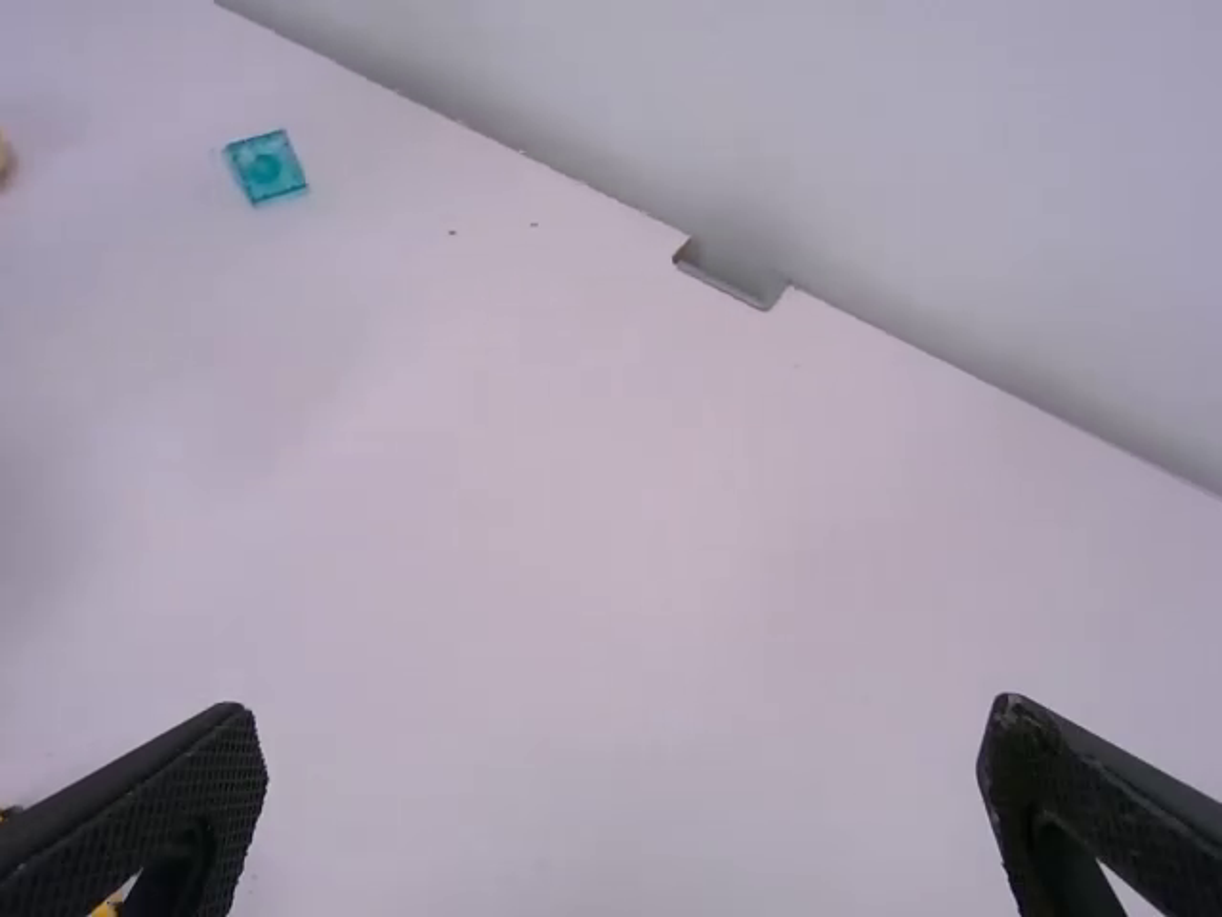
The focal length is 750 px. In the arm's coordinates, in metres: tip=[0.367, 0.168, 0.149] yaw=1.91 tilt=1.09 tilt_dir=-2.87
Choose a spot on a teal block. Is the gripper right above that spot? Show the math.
Teal block: at (264, 163)
Where the gripper would land: (553, 906)
Error right in the image ≈ -0.178 m
Error up in the image ≈ 0.357 m
Image right, in the arm's axes = (cos(yaw), sin(yaw)) = (cos(1.91), sin(1.91)) = (-0.333, 0.943)
Image up, in the arm's axes = (-sin(yaw), cos(yaw)) = (-0.943, -0.333)
Move = error right × image right + error up × image up = -0.178 × (-0.333, 0.943) + 0.357 × (-0.943, -0.333) = (-0.277, -0.287) m
New position = tip + move = (0.367, 0.168) + (-0.277, -0.287) = (0.090, -0.119) m
Distance to move = √((-0.277)² + (-0.287)²) = 0.399 m
Lined up (within 0.02 m)? 0.399 ≥ 0.02, so no
